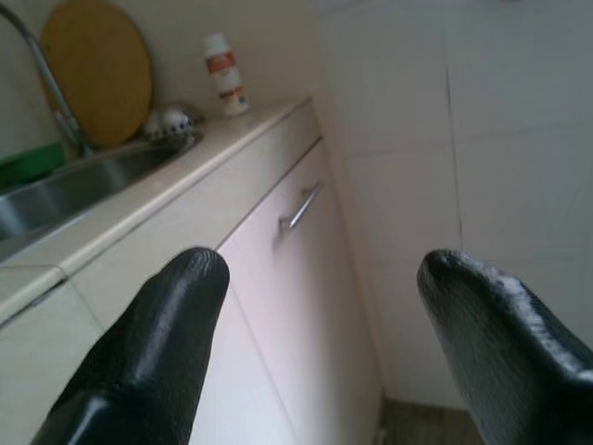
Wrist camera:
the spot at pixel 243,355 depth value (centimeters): 42.1
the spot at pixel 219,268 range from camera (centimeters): 9.6
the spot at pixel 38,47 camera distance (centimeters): 71.6
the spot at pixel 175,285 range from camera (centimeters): 7.7
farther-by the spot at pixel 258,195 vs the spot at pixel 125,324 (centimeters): 40.6
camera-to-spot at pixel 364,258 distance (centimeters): 80.1
